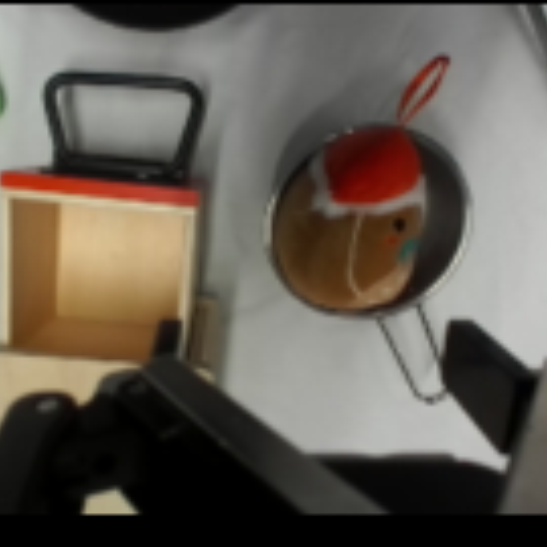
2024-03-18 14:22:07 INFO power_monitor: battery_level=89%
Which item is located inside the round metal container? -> A brown plush item with a red hat
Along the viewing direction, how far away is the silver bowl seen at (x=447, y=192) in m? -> 0.333
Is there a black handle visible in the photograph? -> Yes, a black handle is visible.
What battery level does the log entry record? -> The log entry records a battery level of 89%.
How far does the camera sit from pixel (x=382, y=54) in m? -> 0.336
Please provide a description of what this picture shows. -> The picture shows a pale surface holding an open wooden drawer with a red front edge and a black handle, beside a round metal container with a wire handle that holds a brown plush figure in a red hat, with black gripper parts in the foreground.
